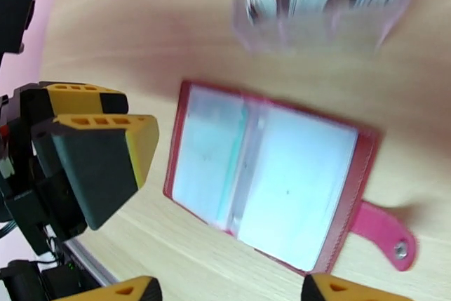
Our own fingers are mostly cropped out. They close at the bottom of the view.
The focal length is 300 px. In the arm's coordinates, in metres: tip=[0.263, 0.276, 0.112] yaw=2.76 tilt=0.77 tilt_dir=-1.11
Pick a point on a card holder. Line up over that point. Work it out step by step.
Card holder: pixel (273, 172)
Where the gripper would land: (326, 222)
Gap right in the image ≈ -0.036 m
Gap up in the image ≈ 0.031 m
Image right, in the arm's axes = (cos(yaw), sin(yaw)) = (cos(2.76), sin(2.76)) = (-0.928, 0.372)
Image up, in the arm's axes = (-sin(yaw), cos(yaw)) = (-0.372, -0.928)
Move = gap right · image right + gap up · image up = -0.036 · (-0.928, 0.372) + 0.031 · (-0.372, -0.928) = (0.022, -0.042) m
Target = tip + move = (0.263, 0.276) + (0.022, -0.042) = (0.285, 0.234) m
Distance to move = √(0.022² + (-0.042)²) = 0.047 m
Lined up before moving (within 0.02 m)? 0.047 ≥ 0.02, so no
